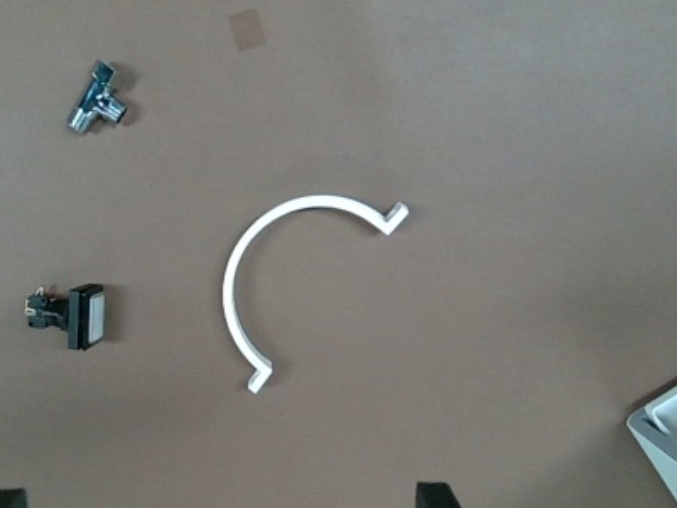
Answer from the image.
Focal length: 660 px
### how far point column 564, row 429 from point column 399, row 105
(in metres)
0.313 m

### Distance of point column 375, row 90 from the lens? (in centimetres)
53.3 cm

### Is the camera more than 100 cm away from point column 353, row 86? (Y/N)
N

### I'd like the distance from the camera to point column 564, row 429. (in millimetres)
588 mm

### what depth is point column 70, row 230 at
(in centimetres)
52.4 cm

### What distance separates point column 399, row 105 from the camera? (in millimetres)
536 mm

